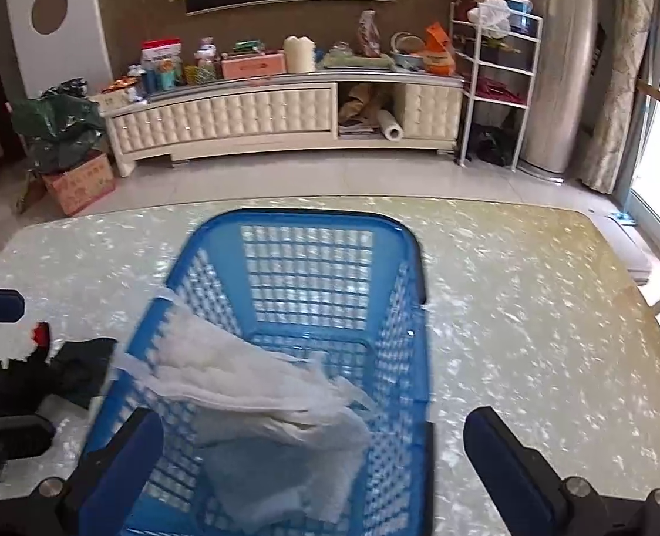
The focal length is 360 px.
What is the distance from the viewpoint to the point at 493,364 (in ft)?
1.02

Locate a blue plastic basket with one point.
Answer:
[416,317]

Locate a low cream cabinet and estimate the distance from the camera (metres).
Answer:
(253, 118), 1.539 metres

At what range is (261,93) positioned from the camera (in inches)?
57.48

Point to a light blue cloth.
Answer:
(248, 479)

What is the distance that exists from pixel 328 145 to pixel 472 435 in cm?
170.4

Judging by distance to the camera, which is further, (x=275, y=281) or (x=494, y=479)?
(x=275, y=281)

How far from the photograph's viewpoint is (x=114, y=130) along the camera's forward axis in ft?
4.79

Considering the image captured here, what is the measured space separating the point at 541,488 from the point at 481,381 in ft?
0.86

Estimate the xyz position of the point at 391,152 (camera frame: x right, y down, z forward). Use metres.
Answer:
(0.310, -0.587, 1.740)

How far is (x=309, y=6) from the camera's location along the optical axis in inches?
57.05

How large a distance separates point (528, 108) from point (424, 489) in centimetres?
194.1

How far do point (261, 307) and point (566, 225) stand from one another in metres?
0.51

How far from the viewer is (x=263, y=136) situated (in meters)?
1.61

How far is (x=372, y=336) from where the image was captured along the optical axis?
1.087 ft

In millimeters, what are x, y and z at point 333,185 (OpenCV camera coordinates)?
(15, -341, 1471)

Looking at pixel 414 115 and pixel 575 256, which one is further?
pixel 414 115

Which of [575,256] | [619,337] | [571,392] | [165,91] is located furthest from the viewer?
[165,91]

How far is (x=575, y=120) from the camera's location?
1468mm

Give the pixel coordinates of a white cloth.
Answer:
(248,376)

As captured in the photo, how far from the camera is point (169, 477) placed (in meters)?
0.20
